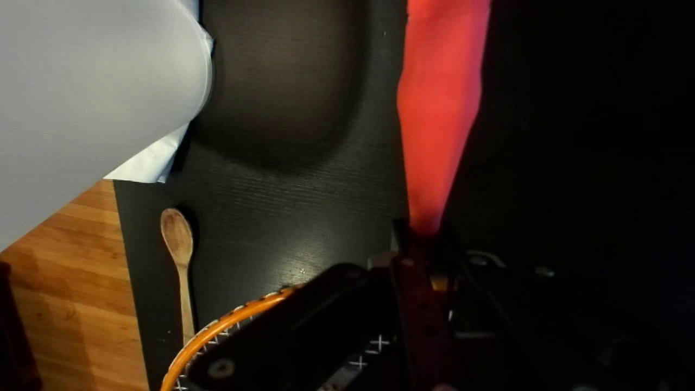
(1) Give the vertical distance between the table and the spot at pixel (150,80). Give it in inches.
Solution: roughly 5in
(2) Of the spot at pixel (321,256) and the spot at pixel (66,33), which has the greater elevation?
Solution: the spot at pixel (66,33)
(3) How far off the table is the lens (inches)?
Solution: roughly 16in
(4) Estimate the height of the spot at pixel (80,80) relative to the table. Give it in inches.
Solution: roughly 8in
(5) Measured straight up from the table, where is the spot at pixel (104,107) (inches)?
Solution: roughly 7in
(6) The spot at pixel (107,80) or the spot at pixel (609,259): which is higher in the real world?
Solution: the spot at pixel (107,80)
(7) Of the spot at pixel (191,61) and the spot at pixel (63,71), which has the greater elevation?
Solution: the spot at pixel (63,71)
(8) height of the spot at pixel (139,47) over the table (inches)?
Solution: roughly 5in
